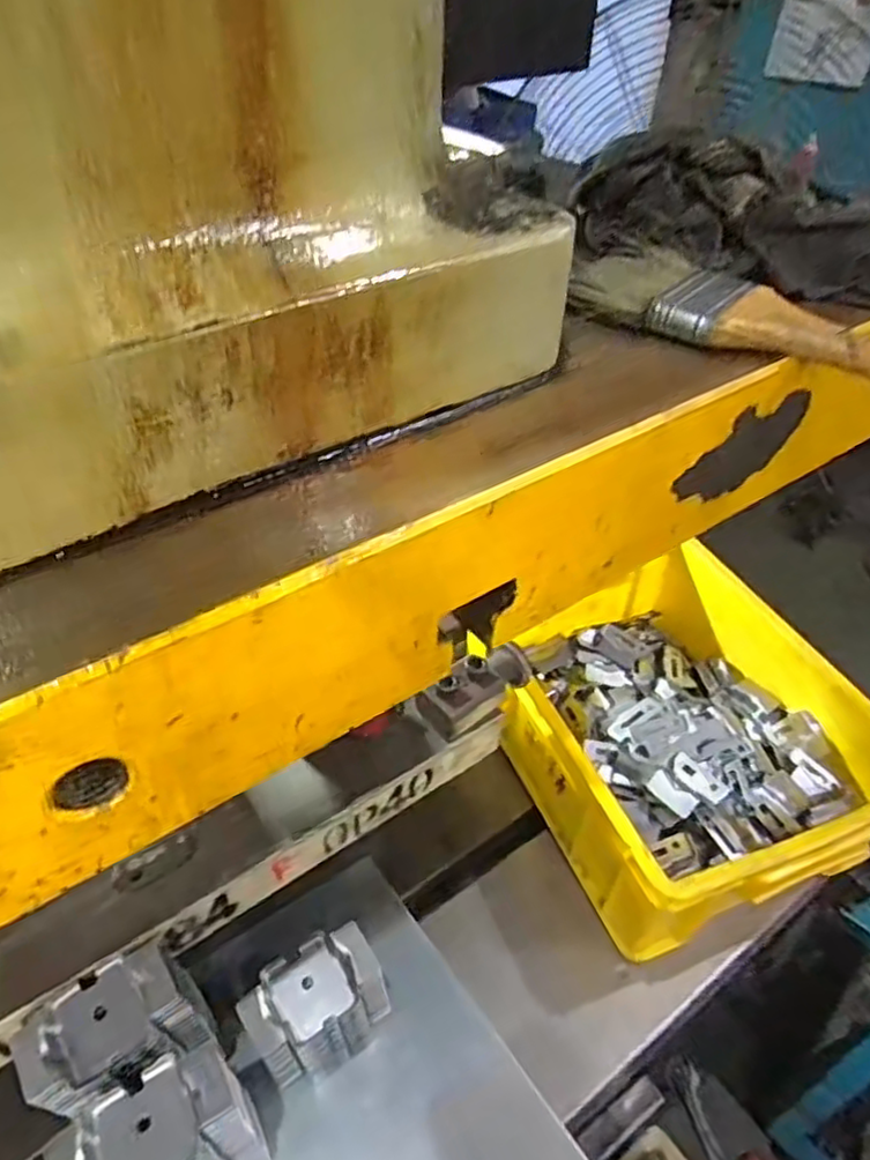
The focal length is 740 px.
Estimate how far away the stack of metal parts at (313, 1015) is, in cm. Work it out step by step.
Opposite edges: (252, 1047), (381, 967)
Actual size ≈ 10.5 cm
Size in the image = √((381 − 252)² + (1047 − 967)²) = 152 px
Depth = focal length × actual size / size in the image = 740 × 10.5 / 152 = 51.1 cm
